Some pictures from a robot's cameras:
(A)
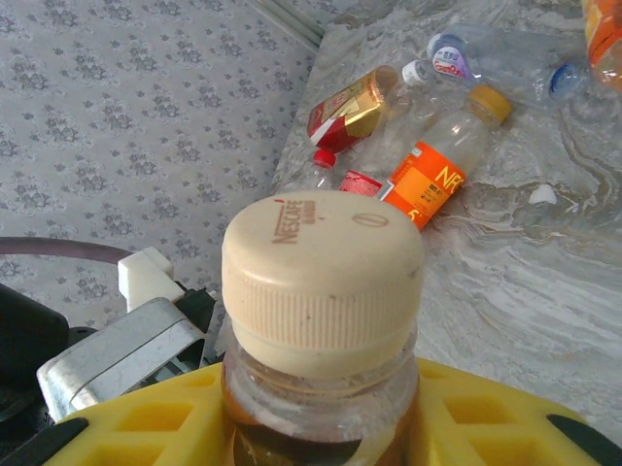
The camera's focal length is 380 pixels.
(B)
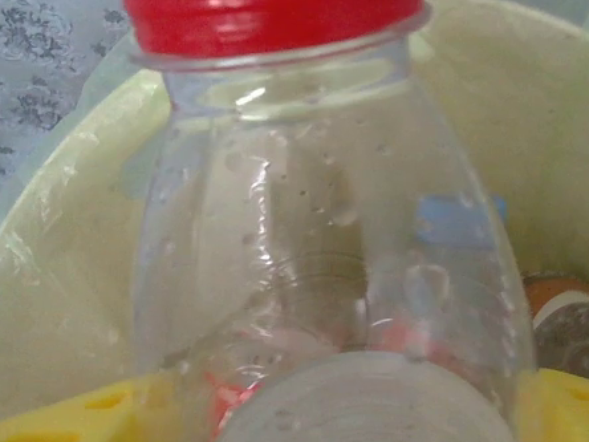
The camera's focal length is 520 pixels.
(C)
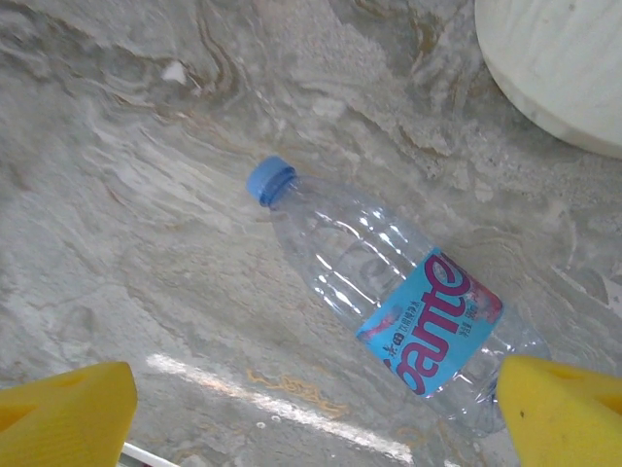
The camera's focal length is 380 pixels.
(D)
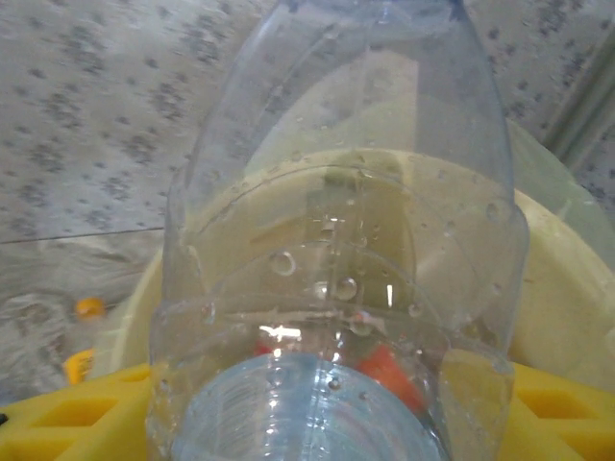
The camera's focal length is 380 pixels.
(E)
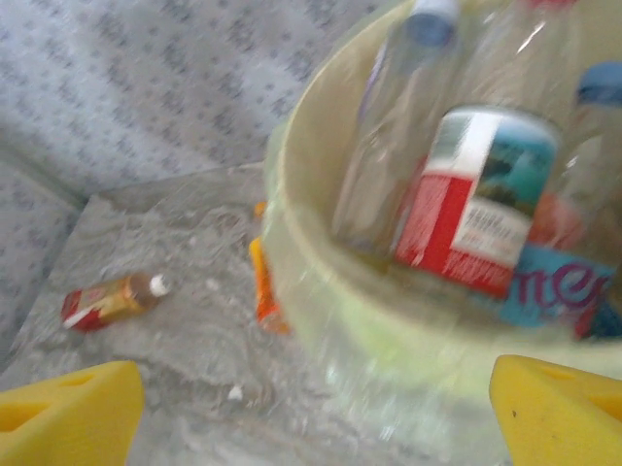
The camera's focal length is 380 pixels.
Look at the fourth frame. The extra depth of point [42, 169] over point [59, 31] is 135 millimeters.
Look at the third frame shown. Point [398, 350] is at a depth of 193 millimeters.
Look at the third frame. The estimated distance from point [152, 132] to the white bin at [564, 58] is 282 millimeters.
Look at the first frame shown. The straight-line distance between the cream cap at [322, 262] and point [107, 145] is 700 millimeters.
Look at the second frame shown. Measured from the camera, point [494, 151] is 233 millimeters away.
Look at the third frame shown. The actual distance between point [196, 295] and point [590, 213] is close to 277 millimeters.
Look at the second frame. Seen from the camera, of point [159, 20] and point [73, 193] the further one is point [73, 193].
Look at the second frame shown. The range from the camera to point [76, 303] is 223 millimeters.
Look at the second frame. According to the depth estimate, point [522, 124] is 197 millimeters from the camera.
